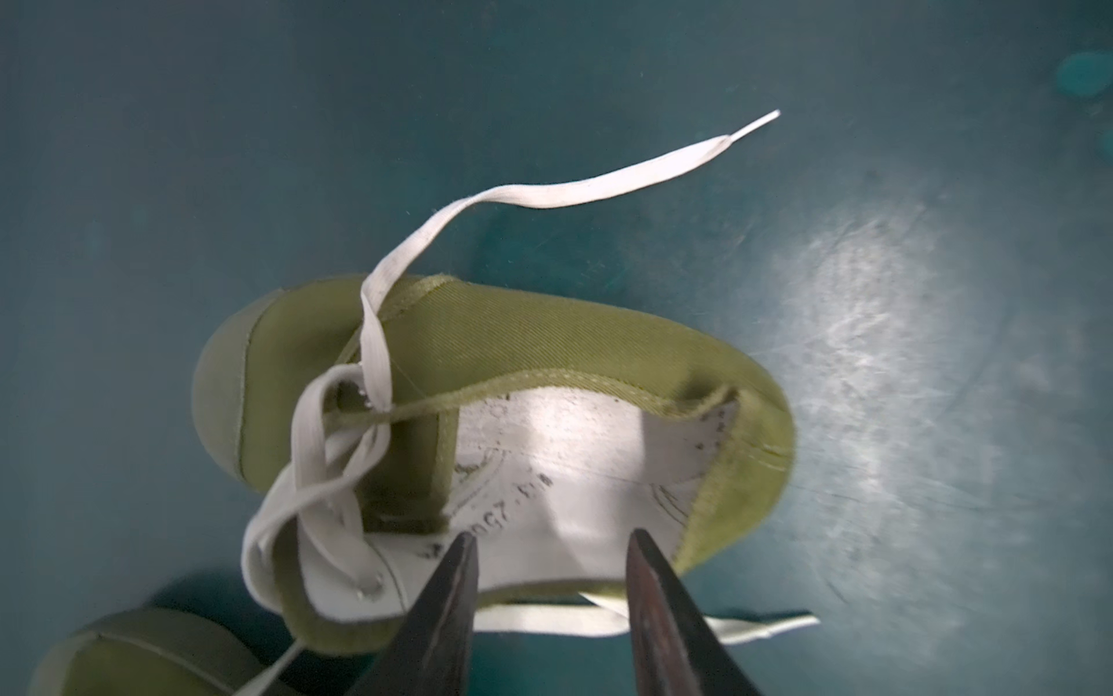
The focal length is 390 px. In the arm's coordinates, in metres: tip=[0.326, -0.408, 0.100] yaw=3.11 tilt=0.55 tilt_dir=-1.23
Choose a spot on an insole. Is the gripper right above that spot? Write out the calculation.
Insole: at (574, 470)
Where the gripper would land: (584, 482)
Offset right in the picture ≈ -0.004 m
Offset up in the picture ≈ 0.004 m
Picture right, in the arm's axes = (cos(yaw), sin(yaw)) = (cos(3.11), sin(3.11)) = (-1.000, 0.032)
Picture up, in the arm's axes = (-sin(yaw), cos(yaw)) = (-0.032, -1.000)
Move = offset right · picture right + offset up · picture up = -0.004 · (-1.000, 0.032) + 0.004 · (-0.032, -1.000) = (0.004, -0.004) m
Target = tip + move = (0.326, -0.408) + (0.004, -0.004) = (0.330, -0.412) m
Length of the move = √(0.004² + (-0.004)²) = 0.006 m
Lined up (within 0.02 m)? 0.006 < 0.02, so yes
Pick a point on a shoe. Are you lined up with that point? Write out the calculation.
Shoe: at (145, 651)
Where the gripper would land: (584, 482)
Offset right in the picture ≈ -0.230 m
Offset up in the picture ≈ -0.095 m
Picture right, in the arm's axes = (cos(yaw), sin(yaw)) = (cos(3.11), sin(3.11)) = (-1.000, 0.032)
Picture up, in the arm's axes = (-sin(yaw), cos(yaw)) = (-0.032, -1.000)
Move = offset right · picture right + offset up · picture up = -0.230 · (-1.000, 0.032) + (-0.095) · (-0.032, -1.000) = (0.233, 0.088) m
Target = tip + move = (0.326, -0.408) + (0.233, 0.088) = (0.559, -0.320) m
Length of the move = √(0.233² + 0.088²) = 0.249 m
Lined up (within 0.02 m)? 0.249 ≥ 0.02, so no
